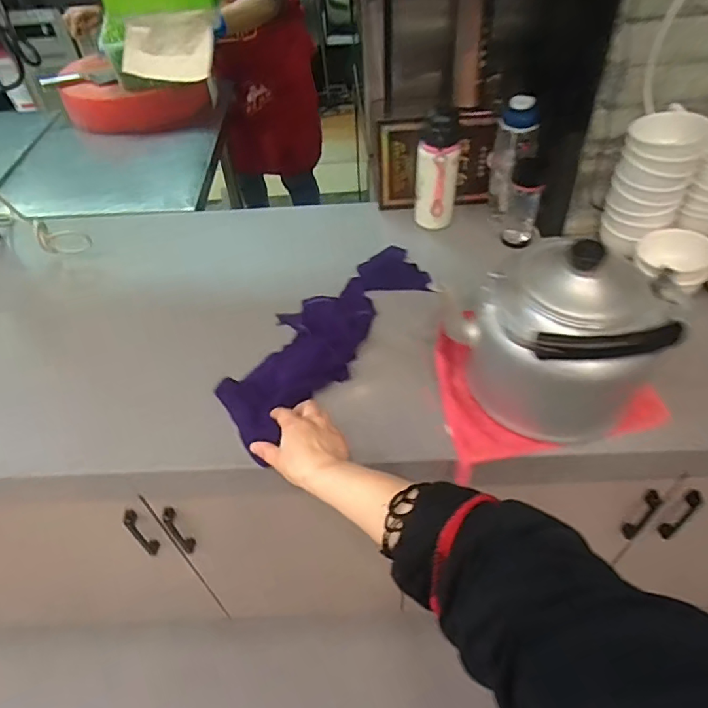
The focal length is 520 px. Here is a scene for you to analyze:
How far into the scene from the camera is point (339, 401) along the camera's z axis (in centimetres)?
74.7

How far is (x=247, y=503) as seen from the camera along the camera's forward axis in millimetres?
1205

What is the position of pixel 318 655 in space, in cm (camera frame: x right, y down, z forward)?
(-7.7, 66.7, 115.4)

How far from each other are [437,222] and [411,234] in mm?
90

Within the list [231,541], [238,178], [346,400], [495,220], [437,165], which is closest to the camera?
[346,400]

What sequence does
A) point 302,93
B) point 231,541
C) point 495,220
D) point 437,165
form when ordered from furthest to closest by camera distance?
point 302,93 > point 231,541 > point 495,220 > point 437,165

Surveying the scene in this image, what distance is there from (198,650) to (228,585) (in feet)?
0.545

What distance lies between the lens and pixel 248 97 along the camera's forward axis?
1.593 m

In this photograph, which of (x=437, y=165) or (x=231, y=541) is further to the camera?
(x=231, y=541)

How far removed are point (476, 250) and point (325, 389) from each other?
0.415 metres

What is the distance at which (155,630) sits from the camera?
47.20 inches

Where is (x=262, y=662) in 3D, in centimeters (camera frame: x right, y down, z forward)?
(-20.6, 69.2, 117.2)

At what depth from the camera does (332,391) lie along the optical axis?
29.59 inches

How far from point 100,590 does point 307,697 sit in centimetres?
51.9

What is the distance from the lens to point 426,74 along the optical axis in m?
0.923

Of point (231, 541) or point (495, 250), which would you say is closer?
point (495, 250)

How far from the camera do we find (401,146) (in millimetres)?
926

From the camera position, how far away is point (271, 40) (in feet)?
4.815

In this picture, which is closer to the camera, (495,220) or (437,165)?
(437,165)

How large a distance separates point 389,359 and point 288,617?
73.4cm

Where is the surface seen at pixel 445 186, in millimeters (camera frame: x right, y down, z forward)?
(157, -286, 895)

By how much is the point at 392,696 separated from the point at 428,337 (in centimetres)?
80.5

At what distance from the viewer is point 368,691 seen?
111.7 centimetres
